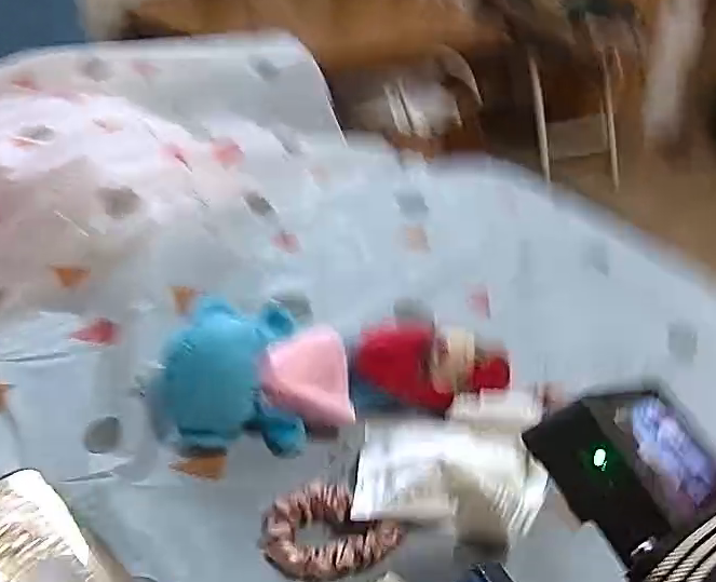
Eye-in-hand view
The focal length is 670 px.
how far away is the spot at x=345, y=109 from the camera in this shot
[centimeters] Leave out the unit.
110.2
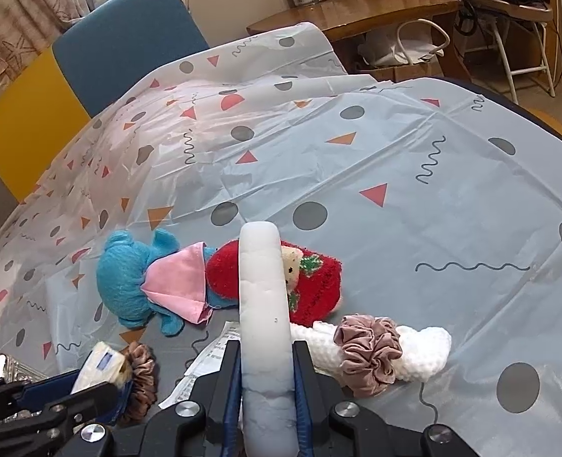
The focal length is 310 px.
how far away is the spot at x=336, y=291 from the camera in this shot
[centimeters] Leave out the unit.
18.3
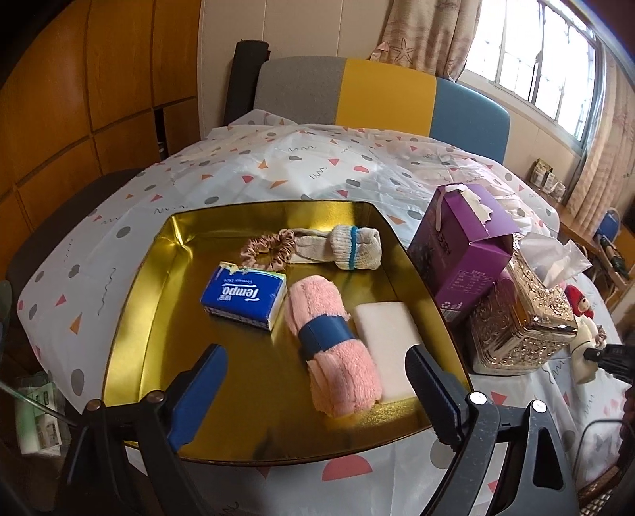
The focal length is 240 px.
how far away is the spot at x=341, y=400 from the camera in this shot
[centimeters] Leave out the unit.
15.4
